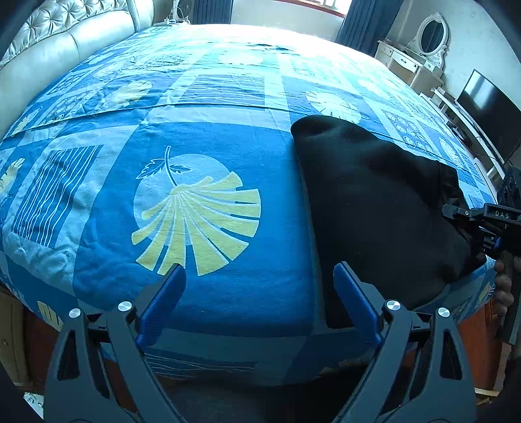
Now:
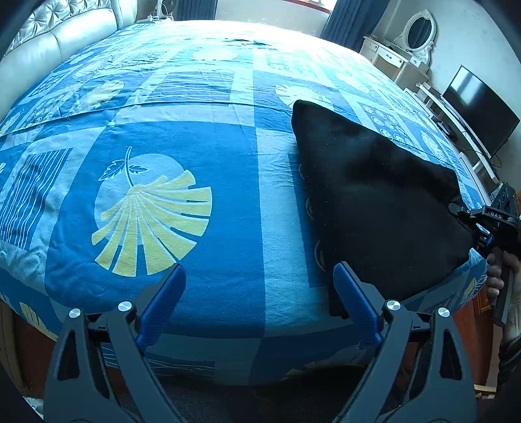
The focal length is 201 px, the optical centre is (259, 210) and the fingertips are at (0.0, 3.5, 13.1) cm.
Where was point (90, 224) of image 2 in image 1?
[129, 223]
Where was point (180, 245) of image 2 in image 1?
[231, 246]
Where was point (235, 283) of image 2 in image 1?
[287, 282]
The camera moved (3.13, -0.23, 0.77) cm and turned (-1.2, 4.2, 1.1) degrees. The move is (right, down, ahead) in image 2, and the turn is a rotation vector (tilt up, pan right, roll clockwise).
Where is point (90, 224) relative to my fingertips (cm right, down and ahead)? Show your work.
Match in image 1: (129, 223)
Lens distortion: too large to triangulate
Estimated depth ≈ 14.3 cm
Right of the camera ≈ -16.4 cm
Down from the camera ≈ 1.4 cm
Offset = (right, down, depth) - fingertips = (-16.4, 1.4, 14.3) - (0.0, 3.5, 13.1) = (-16.4, -2.1, 1.2) cm
Between the fingers? no
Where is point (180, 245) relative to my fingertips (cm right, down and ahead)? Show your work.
Match in image 1: (231, 246)
Lens distortion: too large to triangulate
Estimated depth ≈ 15.6 cm
Right of the camera ≈ -6.6 cm
Down from the camera ≈ 2.9 cm
Offset = (right, down, depth) - fingertips = (-6.6, 2.9, 15.6) - (0.0, 3.5, 13.1) = (-6.6, -0.6, 2.5) cm
Between the fingers? no
